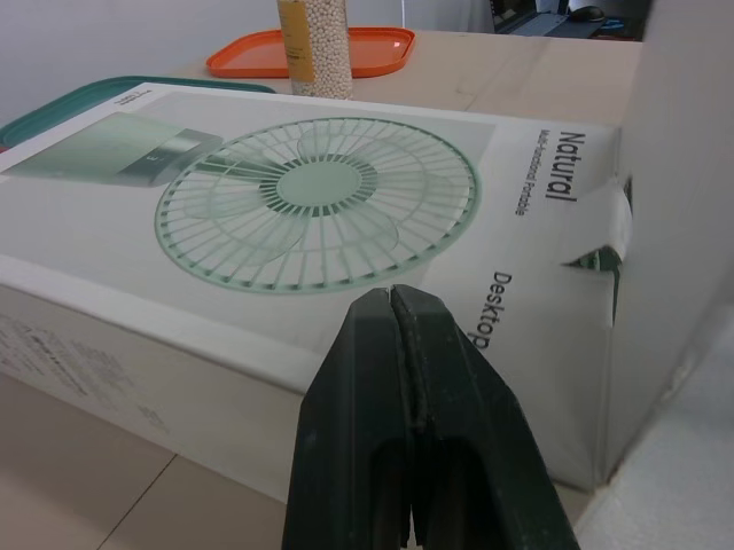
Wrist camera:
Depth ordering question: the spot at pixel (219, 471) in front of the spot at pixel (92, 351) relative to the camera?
No
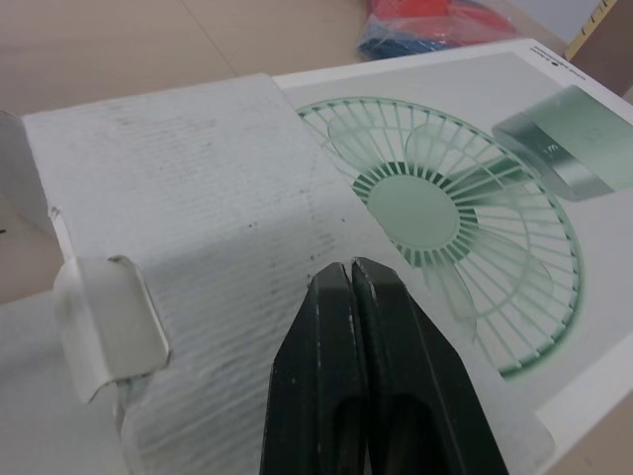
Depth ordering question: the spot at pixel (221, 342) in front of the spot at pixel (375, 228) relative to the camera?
Yes
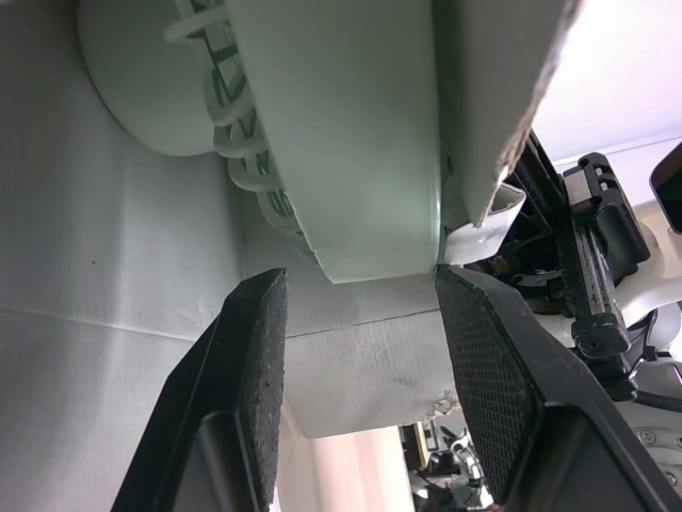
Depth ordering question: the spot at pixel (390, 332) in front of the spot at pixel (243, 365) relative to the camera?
No
